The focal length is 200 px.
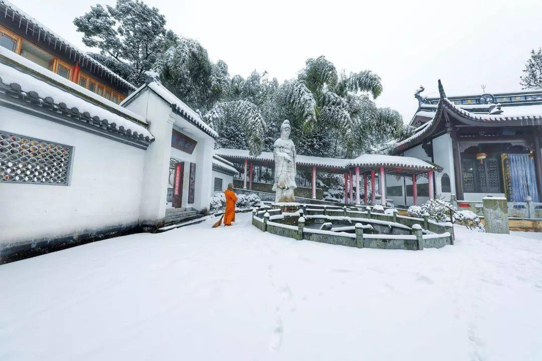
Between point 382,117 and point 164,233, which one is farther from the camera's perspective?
point 382,117

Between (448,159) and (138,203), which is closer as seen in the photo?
(138,203)

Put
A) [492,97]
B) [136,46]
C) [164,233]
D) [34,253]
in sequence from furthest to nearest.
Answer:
[136,46], [492,97], [164,233], [34,253]

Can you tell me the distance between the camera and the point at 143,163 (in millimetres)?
5820

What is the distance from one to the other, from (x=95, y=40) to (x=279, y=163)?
18.2m

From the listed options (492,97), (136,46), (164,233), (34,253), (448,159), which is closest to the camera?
(34,253)

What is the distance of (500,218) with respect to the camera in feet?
20.0

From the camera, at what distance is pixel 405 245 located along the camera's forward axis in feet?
13.3

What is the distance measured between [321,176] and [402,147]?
22.6 feet

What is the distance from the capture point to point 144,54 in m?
16.3

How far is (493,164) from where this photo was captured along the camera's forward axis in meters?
10.9

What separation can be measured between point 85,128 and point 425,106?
778 inches

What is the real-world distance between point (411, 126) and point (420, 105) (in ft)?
5.62

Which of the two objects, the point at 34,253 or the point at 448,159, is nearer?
the point at 34,253

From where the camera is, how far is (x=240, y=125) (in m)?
15.8

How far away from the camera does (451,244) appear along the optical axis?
4500 millimetres

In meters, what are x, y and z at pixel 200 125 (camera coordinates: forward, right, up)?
(7.17, -2.56, 1.99)

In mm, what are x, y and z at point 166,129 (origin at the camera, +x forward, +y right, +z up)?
(5898, -3124, 1536)

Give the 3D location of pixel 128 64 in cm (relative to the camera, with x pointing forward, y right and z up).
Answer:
(1559, -1122, 913)

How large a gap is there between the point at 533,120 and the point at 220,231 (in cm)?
1435

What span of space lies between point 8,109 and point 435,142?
1709cm

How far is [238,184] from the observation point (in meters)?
17.1

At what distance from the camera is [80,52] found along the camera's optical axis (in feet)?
26.0
